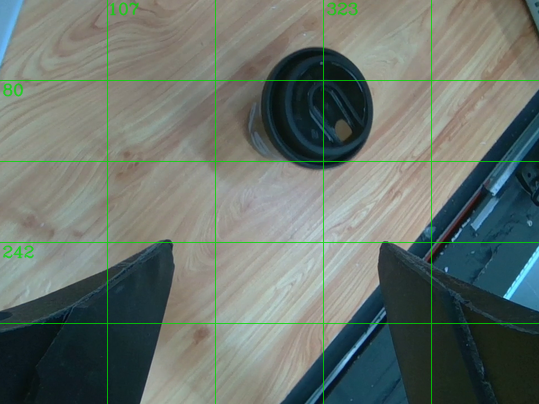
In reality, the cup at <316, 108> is 8.3 cm wide.
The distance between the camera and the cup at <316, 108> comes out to 25.8 cm.
